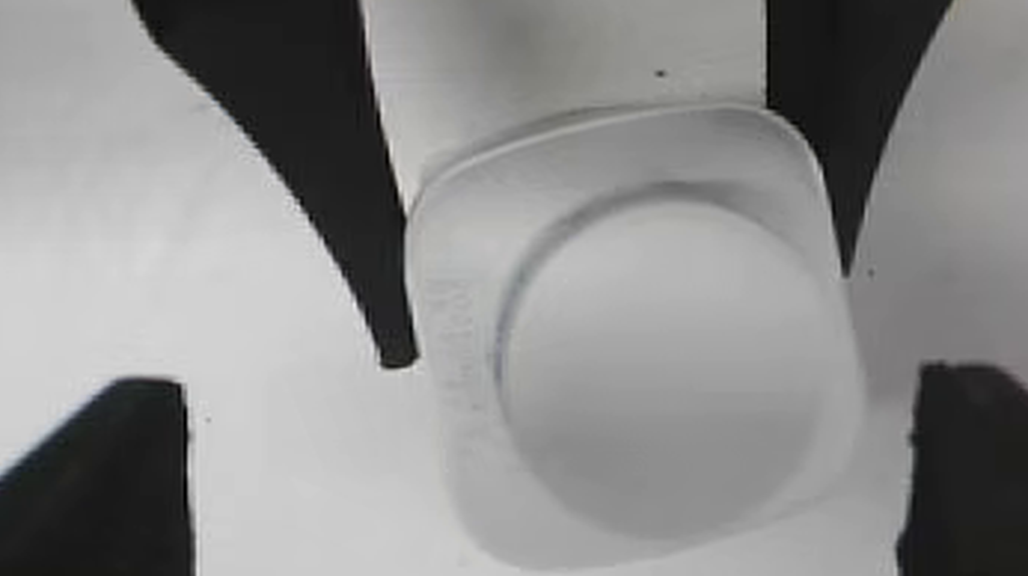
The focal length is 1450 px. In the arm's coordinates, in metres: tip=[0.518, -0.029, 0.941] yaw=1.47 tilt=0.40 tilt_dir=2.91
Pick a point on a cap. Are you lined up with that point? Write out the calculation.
Cap: at (672, 354)
Where the gripper would land: (529, 385)
Offset right in the picture ~ 0.017 m
Offset up in the picture ~ 0.004 m
Picture right, in the arm's axes = (cos(yaw), sin(yaw)) = (cos(1.47), sin(1.47)) = (0.101, 0.995)
Picture up, in the arm's axes = (-sin(yaw), cos(yaw)) = (-0.995, 0.101)
Move = offset right * picture right + offset up * picture up = 0.017 * (0.101, 0.995) + 0.004 * (-0.995, 0.101) = (-0.002, 0.017) m
Goal = tip + move = (0.518, -0.029) + (-0.002, 0.017) = (0.516, -0.012) m
Distance to move = sqrt((-0.002)**2 + 0.017**2) = 0.017 m
Lined up (within 0.02 m)? 0.017 < 0.02, so yes
